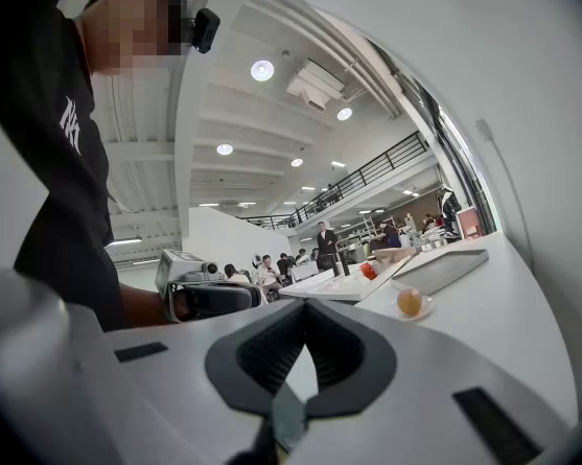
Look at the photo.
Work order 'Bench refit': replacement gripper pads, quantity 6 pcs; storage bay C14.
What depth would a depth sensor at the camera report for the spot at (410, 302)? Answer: From the viewpoint of this photo, the spot at (410, 302) is 0.36m away.
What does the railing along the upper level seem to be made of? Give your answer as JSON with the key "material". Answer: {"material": "metal"}
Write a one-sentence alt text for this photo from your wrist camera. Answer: A wide-angle view from a gripper over a white work surface in a bright, high-ceilinged room with an upper walkway and several people in the background.
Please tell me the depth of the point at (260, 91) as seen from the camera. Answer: Seen from the camera, the point at (260, 91) lies at a depth of 3.62m.
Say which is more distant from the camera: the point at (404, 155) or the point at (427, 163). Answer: Comparing the point at (404, 155) with the point at (427, 163), the object at greater depth is the point at (404, 155).
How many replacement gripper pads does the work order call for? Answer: 6 pcs
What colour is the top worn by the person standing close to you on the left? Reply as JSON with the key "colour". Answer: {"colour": "black"}
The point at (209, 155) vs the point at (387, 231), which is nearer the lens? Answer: In the depth comparison of the point at (209, 155) and the point at (387, 231), the closer one is the point at (387, 231).
